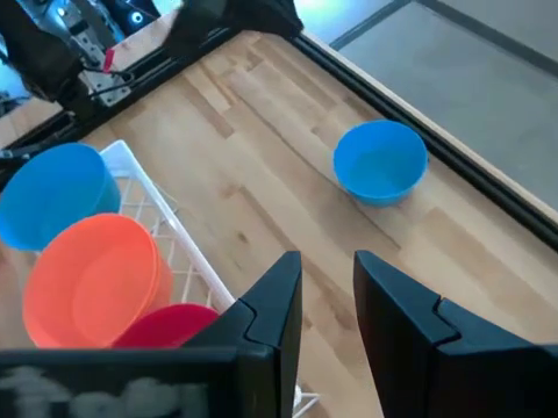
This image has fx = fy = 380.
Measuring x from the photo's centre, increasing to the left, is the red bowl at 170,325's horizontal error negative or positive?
positive
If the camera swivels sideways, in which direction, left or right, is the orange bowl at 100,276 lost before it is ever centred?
right
